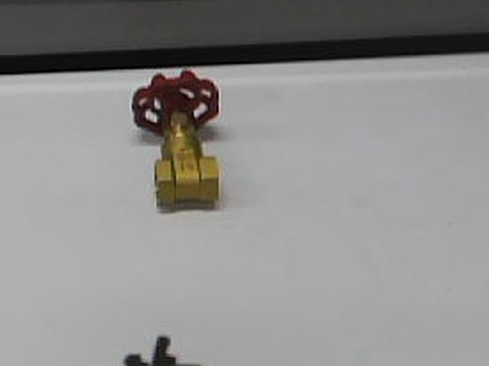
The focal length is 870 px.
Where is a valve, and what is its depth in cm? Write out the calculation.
Pixel: (171, 109)
Endpoints: (173, 78), (183, 203)
Size in pixels = √((183 - 173)² + (203 - 78)²) = 125 px
Physical size ≈ 7.3 cm
Distance from the camera = focal length · physical size / size in pixels = 870 · 7.3 / 125 = 50.8 cm
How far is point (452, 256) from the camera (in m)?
0.46
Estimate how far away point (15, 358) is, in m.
0.41
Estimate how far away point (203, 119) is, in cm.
51.4
